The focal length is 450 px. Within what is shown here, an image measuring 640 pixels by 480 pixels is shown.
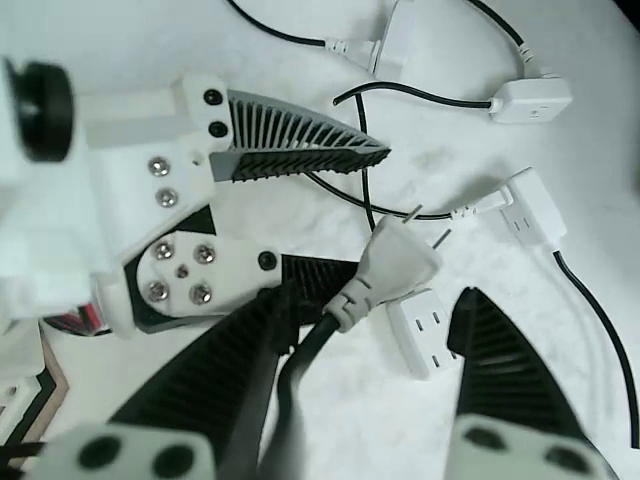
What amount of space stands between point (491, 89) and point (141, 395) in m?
0.347

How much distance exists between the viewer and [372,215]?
1.000 feet

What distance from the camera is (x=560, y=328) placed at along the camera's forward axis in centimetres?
30.3

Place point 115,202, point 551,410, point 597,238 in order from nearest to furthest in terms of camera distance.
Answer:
point 551,410, point 115,202, point 597,238

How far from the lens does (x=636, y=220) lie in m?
0.338

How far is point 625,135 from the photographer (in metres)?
0.361

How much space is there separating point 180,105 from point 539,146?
0.981 ft

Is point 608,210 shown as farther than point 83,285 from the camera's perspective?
Yes

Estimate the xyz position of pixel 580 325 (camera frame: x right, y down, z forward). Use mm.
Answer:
(178, 61, 306)

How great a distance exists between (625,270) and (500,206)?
0.103 metres

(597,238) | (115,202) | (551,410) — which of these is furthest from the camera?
(597,238)

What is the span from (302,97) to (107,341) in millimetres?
204

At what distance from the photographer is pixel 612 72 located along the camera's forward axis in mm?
379

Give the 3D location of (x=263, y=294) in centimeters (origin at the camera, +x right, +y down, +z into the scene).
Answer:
(-1.4, 1.7, 12.6)

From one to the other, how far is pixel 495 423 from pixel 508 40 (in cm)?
37.2

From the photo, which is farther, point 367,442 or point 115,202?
point 367,442

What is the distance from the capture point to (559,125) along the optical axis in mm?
353

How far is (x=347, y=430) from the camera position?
263 mm

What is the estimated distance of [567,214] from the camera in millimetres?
331

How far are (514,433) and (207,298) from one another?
0.079 metres

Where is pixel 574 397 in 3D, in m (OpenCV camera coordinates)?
(0.166, 0.105, 0.291)

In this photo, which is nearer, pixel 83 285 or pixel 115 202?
pixel 83 285

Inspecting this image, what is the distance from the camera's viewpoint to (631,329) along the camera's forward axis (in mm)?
311
